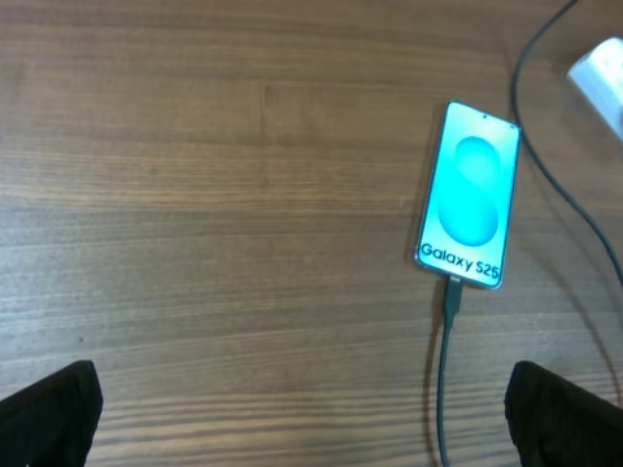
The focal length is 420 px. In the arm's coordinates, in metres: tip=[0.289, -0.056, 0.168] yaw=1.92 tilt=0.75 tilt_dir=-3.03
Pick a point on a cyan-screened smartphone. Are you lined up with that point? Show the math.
Cyan-screened smartphone: pixel (461, 241)
Spot straight below the gripper: (245, 362)
Offset right in the picture ~ 0.156 m
Offset up in the picture ~ 0.088 m
Picture right, in the arm's axes = (cos(yaw), sin(yaw)) = (cos(1.92), sin(1.92)) = (-0.342, 0.940)
Picture up, in the arm's axes = (-sin(yaw), cos(yaw)) = (-0.940, -0.342)
Move = offset right * picture right + offset up * picture up = 0.156 * (-0.342, 0.940) + 0.088 * (-0.940, -0.342) = (-0.136, 0.117) m
Goal = tip + move = (0.289, -0.056) + (-0.136, 0.117) = (0.153, 0.061) m
Distance to move = sqrt((-0.136)**2 + 0.117**2) = 0.179 m
Lined up (within 0.02 m)? 0.179 >= 0.02, so no
